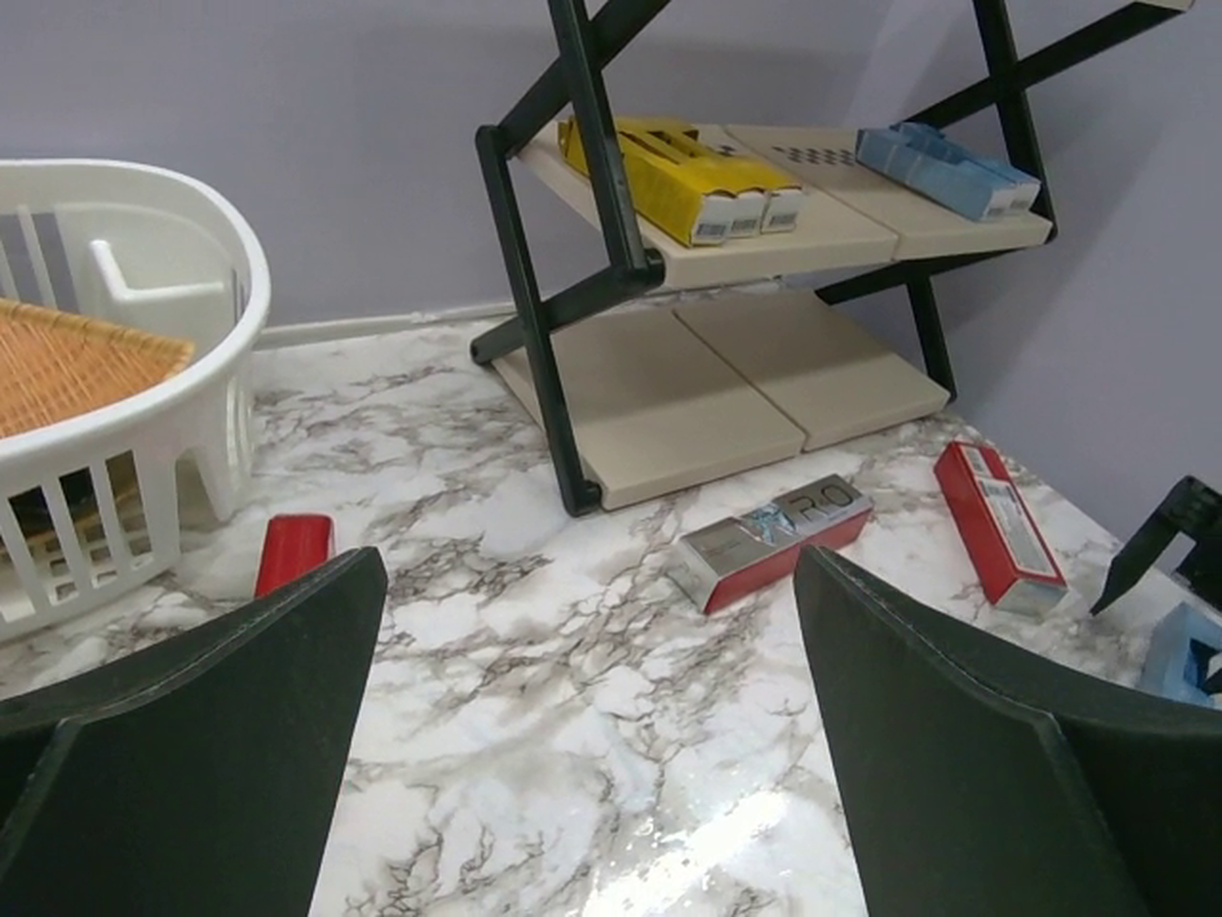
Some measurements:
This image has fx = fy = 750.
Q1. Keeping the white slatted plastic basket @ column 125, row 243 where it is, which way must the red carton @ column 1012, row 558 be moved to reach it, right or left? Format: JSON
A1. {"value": "left"}

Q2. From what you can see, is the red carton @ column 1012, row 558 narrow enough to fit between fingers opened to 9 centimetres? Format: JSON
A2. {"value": true}

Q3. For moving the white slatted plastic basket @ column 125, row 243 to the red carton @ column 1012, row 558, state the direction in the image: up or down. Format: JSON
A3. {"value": "down"}

